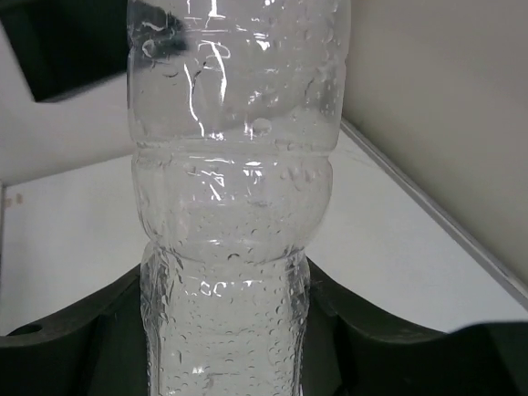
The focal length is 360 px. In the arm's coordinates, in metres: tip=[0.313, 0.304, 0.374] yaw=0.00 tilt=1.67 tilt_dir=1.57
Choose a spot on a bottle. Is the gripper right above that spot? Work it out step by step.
Bottle: at (235, 73)
Where the gripper would land: (228, 259)
Gap right in the picture ~ 0.004 m
Gap up in the picture ~ -0.012 m (measured in the arm's xy plane; from this camera angle, the point appears above the landing spot)
Picture right, in the arm's axes = (cos(yaw), sin(yaw)) = (cos(0.00), sin(0.00)) = (1.000, 0.000)
Picture up, in the arm's axes = (-sin(yaw), cos(yaw)) = (0.000, 1.000)
Move = gap right * picture right + gap up * picture up = 0.004 * (1.000, 0.000) + (-0.012) * (0.000, 1.000) = (0.004, -0.012) m
New position = tip + move = (0.313, 0.304) + (0.004, -0.012) = (0.317, 0.292) m
Length of the move = sqrt(0.004**2 + (-0.012)**2) = 0.013 m
Lined up (within 0.02 m)? 0.013 < 0.02, so yes
